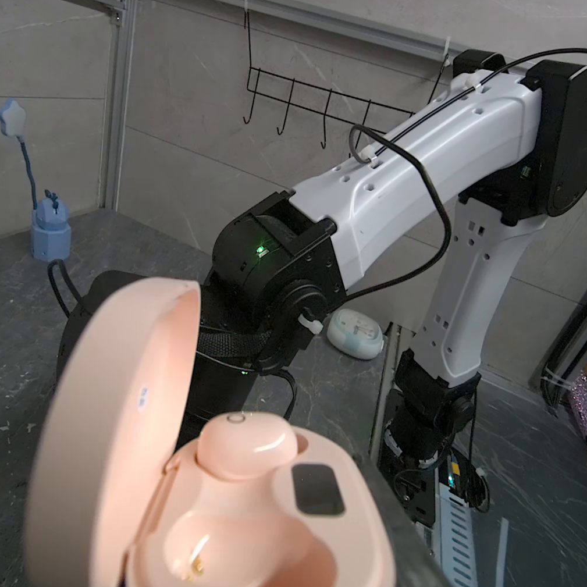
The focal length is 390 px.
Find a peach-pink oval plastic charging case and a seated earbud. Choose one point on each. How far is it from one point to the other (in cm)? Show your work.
Peach-pink oval plastic charging case: pixel (182, 527), depth: about 6.8 cm
Seated earbud: pixel (248, 442), depth: about 8.2 cm
Offset across the image: about 1.4 cm
Depth offset = 8.2 - 6.8 = 1.4 cm
Distance = sqrt(offset across the image^2 + depth offset^2) = sqrt(1.4^2 + 1.4^2) = 2.0 cm
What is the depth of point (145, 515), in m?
0.07
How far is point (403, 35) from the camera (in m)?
0.64
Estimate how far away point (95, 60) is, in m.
0.81
